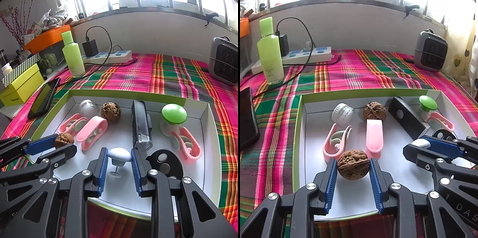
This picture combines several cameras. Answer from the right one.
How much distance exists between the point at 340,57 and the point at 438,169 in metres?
0.371

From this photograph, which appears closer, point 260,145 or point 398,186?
point 398,186

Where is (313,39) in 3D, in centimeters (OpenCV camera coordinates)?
(-17.9, -33.0, 43.0)

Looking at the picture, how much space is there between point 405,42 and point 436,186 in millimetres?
635

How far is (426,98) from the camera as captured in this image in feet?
0.611

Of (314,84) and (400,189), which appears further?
(314,84)

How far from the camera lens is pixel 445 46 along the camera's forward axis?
0.306 m

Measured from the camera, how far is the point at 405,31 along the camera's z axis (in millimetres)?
476

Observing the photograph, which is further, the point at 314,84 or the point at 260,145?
the point at 314,84

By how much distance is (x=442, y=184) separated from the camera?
0.066m

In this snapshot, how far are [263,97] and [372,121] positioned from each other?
218mm

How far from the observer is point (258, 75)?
275 millimetres

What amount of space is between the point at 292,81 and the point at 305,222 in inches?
10.70

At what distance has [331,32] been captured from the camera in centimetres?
43.3

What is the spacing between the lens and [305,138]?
15.0cm

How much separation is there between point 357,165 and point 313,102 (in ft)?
0.353

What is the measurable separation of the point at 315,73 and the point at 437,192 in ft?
0.985

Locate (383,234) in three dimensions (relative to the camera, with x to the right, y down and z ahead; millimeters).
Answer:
(25, 108, 84)

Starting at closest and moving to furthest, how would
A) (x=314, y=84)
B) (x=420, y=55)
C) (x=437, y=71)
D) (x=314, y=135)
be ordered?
(x=314, y=135), (x=314, y=84), (x=420, y=55), (x=437, y=71)

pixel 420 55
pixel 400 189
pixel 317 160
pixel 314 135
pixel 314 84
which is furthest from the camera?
pixel 420 55

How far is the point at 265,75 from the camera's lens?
8.66 inches

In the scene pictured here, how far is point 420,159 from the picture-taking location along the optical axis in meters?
0.109

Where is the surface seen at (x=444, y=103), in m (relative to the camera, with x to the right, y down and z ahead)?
(0.159, -0.032, 0.203)
